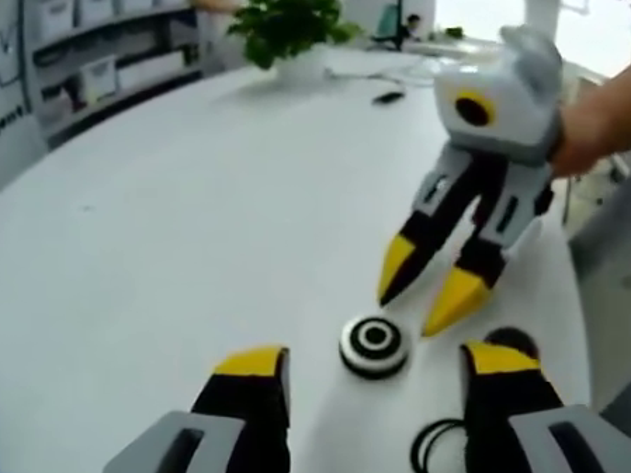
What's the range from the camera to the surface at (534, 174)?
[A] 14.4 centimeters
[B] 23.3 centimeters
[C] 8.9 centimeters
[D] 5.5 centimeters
A
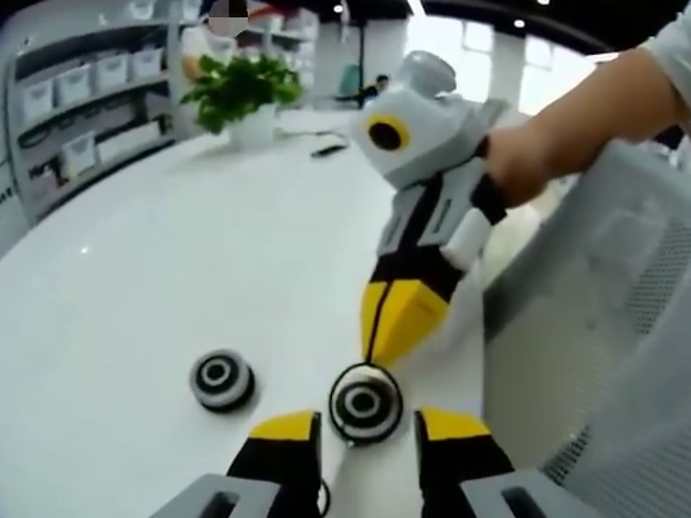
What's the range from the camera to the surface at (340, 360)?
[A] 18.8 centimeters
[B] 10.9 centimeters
A
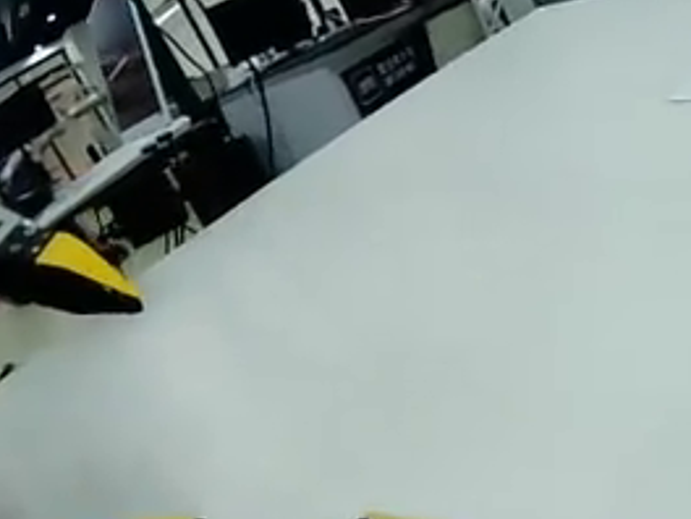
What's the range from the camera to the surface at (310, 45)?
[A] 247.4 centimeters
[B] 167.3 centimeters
A
